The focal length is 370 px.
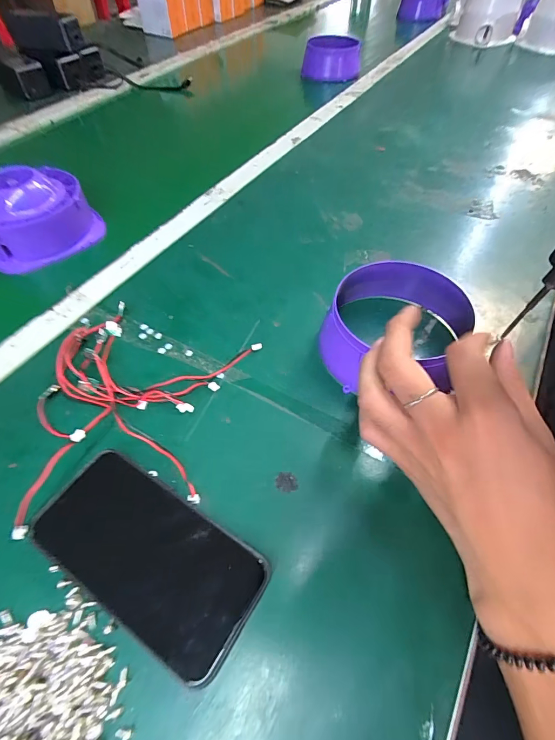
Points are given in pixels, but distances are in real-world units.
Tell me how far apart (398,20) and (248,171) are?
3.073 feet

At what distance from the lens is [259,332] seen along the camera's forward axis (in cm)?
34.2

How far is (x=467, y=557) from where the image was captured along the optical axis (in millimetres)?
201

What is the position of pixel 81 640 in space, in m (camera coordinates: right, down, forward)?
(-0.112, 0.154, 0.208)

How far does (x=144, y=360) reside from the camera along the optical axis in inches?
12.88

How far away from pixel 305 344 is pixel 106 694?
0.884ft

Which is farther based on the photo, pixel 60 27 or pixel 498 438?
pixel 60 27

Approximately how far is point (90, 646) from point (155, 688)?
4.4cm

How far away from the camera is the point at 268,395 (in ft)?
0.994

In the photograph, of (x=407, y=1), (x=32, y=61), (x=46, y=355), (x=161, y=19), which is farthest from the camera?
(x=407, y=1)

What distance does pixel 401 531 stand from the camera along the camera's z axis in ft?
0.779

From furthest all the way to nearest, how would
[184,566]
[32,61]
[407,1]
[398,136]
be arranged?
[407,1] → [32,61] → [398,136] → [184,566]

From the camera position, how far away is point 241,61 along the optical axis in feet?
3.358

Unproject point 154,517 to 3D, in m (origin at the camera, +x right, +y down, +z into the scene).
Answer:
(-0.080, 0.096, 0.237)

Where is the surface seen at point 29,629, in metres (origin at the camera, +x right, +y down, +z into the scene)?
(-0.143, 0.149, 0.211)

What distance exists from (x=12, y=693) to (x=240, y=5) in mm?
1505

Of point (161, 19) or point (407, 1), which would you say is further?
point (407, 1)

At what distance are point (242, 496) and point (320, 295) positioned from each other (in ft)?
0.707

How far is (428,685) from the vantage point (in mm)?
199

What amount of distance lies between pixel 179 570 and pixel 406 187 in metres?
0.514

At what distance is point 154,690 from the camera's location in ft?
0.649

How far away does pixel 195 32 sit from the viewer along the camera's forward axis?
2.979 feet

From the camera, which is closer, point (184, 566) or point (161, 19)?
point (184, 566)
